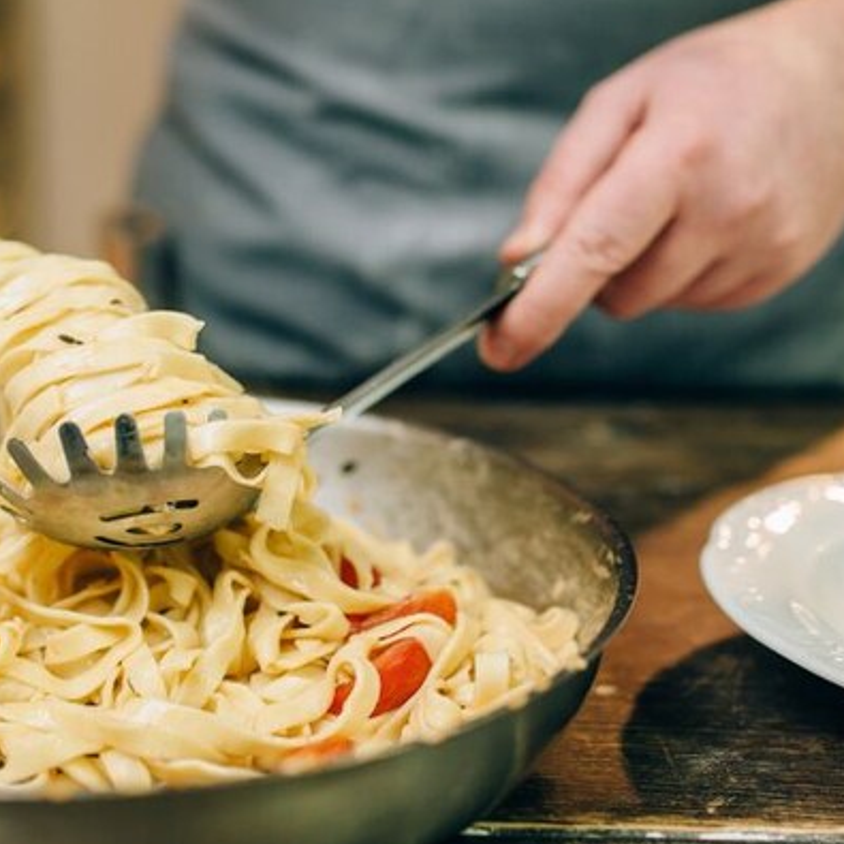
In this photo, of the frying pan near (35,840) and the pasta near (114,616), the more distant one is the pasta.
The red tomato near (394,676) is at a depth of 67 centimetres.
Of the pair the surface at (785,161) and the surface at (751,780), the one farther out is the surface at (785,161).
